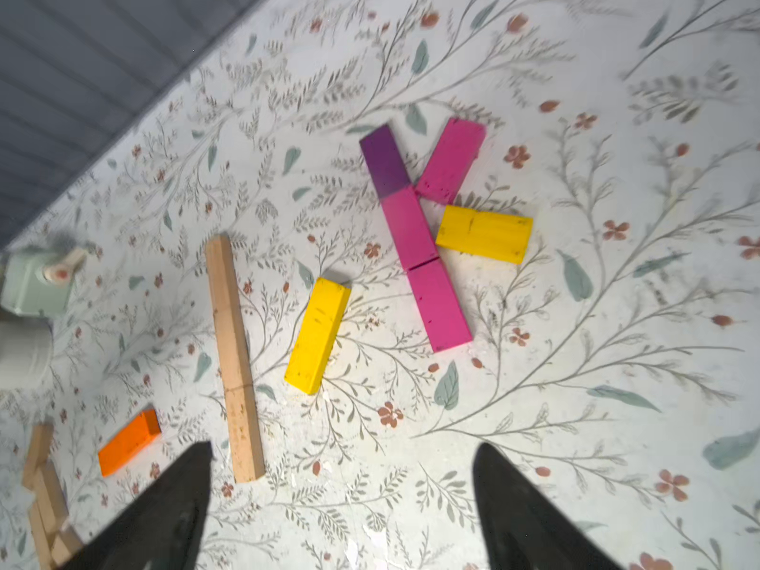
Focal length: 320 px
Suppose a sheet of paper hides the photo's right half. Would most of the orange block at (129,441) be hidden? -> No
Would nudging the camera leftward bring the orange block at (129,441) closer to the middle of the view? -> Yes
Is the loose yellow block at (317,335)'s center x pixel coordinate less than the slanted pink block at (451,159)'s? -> Yes
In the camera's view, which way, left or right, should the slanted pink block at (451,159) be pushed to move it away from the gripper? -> Right
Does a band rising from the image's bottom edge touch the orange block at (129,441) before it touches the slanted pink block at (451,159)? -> Yes
